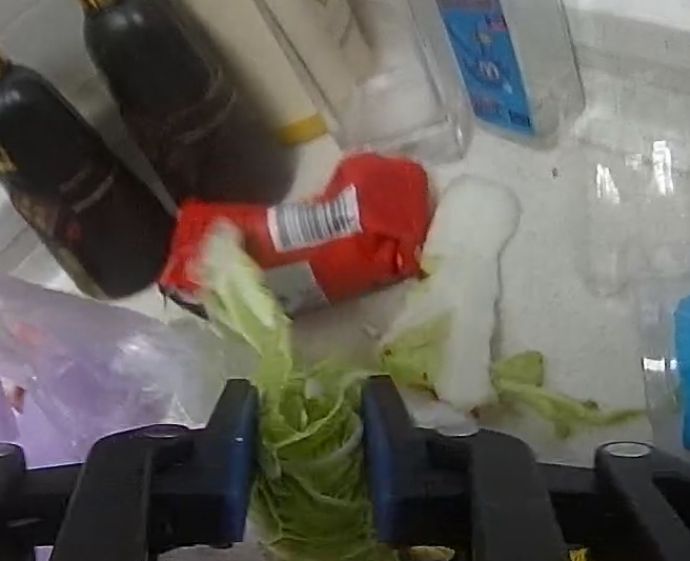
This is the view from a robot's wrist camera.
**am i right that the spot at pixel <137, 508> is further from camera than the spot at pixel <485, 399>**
No

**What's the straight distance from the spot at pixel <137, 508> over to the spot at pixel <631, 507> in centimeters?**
5.2 centimeters

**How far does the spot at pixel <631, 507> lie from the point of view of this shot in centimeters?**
7.8 centimeters

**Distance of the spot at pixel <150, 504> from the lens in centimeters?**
8.5 centimeters

